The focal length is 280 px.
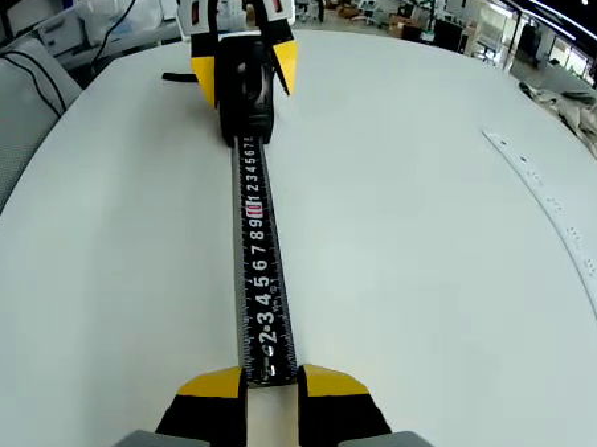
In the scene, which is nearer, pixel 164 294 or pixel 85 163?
pixel 164 294

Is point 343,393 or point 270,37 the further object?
point 270,37

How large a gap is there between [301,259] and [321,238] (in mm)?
20

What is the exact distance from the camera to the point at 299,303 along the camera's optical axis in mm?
147

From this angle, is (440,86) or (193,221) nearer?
(193,221)

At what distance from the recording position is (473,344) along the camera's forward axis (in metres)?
0.134

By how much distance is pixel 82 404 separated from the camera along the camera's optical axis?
0.094 metres

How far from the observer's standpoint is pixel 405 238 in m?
0.179

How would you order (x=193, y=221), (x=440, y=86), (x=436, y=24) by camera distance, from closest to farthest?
(x=193, y=221) → (x=440, y=86) → (x=436, y=24)

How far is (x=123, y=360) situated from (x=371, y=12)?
556.5 centimetres

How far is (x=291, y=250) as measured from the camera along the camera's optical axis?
168mm

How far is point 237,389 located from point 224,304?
0.066 meters

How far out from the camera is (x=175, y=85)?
319mm

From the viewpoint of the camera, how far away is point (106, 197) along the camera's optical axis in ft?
0.612

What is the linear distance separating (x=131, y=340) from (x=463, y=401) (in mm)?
189

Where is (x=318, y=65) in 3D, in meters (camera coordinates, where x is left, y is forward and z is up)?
(-0.034, 0.371, 0.236)

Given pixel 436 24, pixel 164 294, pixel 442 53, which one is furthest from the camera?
pixel 436 24

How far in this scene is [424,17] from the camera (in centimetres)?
341.3

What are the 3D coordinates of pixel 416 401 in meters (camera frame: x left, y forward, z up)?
(-0.063, 0.115, -0.090)

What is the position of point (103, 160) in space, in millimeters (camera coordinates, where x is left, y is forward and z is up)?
(184, 216, 63)

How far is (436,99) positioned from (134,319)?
16.59 inches

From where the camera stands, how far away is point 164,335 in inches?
5.05

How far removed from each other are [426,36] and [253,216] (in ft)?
16.354
